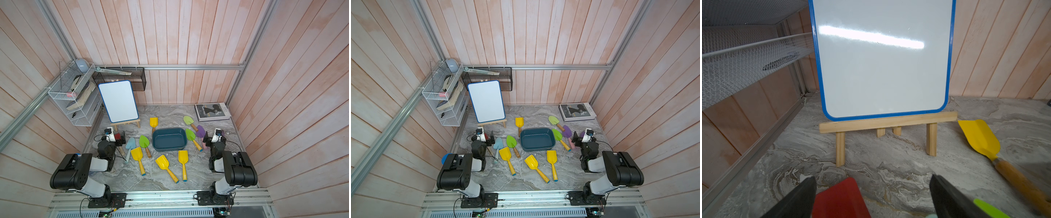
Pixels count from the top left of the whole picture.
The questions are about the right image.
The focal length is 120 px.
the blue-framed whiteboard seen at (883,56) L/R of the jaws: right
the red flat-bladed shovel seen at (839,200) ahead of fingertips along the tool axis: 41 mm
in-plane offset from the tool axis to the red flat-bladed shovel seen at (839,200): 48 mm to the left, then 97 mm down
